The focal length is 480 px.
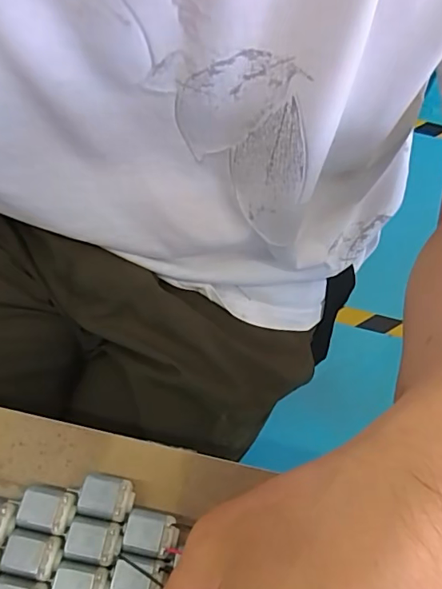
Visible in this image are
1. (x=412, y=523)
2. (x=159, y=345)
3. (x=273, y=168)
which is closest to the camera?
(x=412, y=523)

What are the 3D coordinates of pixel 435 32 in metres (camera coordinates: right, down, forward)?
(0.092, -0.109, 0.229)

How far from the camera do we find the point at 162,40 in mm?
254

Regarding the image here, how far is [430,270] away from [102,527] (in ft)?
0.737

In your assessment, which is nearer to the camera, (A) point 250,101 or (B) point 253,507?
(B) point 253,507

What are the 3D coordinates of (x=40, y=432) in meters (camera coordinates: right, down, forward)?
(-0.090, 0.070, 0.232)

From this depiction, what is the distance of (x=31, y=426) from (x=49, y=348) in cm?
14.6

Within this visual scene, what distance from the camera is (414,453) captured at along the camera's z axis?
5.64 inches

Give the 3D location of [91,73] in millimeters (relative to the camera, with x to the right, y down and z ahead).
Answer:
(-68, -111, 275)

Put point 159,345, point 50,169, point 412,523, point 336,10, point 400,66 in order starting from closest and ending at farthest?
point 412,523, point 336,10, point 400,66, point 50,169, point 159,345

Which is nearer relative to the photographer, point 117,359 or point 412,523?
point 412,523

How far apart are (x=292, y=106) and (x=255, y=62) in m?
0.026

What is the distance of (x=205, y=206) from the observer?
0.335 meters

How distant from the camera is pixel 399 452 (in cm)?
14.5

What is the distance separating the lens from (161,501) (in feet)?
0.723

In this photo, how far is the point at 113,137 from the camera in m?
0.307

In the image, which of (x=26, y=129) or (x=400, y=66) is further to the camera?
(x=26, y=129)

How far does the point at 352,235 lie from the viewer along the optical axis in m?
0.419

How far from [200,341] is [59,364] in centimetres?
11.4

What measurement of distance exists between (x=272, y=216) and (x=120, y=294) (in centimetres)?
13.0

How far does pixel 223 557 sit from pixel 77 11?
243mm

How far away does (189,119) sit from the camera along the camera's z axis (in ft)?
0.957

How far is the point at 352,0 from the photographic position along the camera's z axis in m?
0.210
